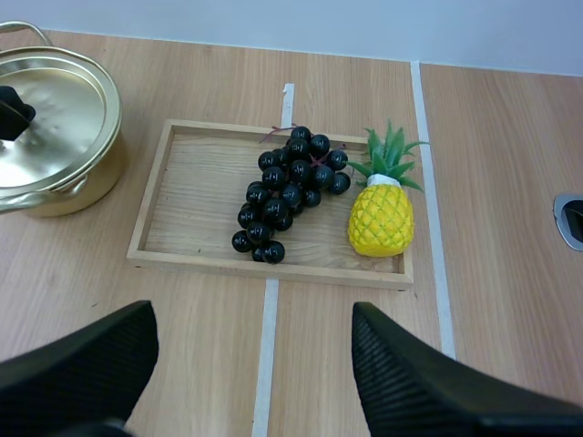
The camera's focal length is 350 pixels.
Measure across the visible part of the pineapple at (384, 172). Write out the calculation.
Actual size ≈ 13.2 cm
Edge pixels: (378, 256), (389, 121)
Size in the image = √((389 − 378)² + (256 − 121)²) = 135 px
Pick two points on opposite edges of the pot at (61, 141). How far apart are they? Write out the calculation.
Actual size ≈ 16.1 cm
Edge pixels: (62, 49), (62, 214)
Size in the image = 214 − 49 = 165 px
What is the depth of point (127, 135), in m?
0.397
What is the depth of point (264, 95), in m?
0.431
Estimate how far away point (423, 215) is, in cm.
37.4
